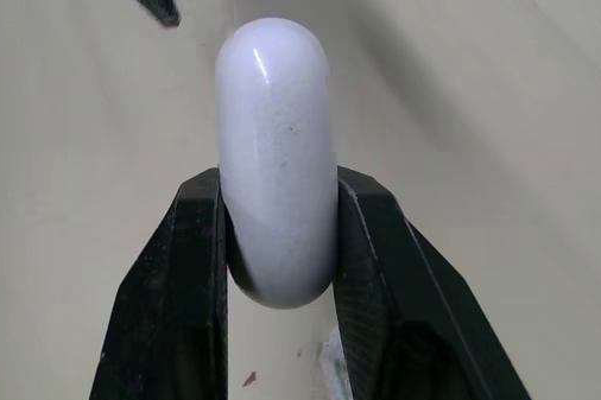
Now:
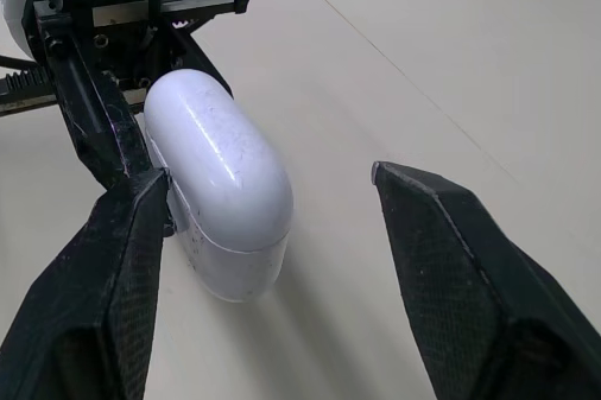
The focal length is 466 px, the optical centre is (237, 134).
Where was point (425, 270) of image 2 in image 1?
on the gripper
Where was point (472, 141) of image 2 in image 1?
out of view
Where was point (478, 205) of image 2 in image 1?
on the gripper
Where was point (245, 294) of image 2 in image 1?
moved
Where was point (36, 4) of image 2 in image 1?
out of view
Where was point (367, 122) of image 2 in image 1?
out of view
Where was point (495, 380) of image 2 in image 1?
on the gripper
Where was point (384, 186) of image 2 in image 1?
on the gripper
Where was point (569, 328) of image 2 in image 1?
on the gripper
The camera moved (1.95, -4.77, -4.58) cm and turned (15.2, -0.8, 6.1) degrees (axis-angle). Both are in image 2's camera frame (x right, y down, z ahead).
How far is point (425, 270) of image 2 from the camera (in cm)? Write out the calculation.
In image 1: it moves with the camera, so can't triangulate
Estimated depth ≈ 7.9 cm
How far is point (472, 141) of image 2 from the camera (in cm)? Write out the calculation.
In image 1: out of view, so can't triangulate
Estimated depth ≈ 30.1 cm
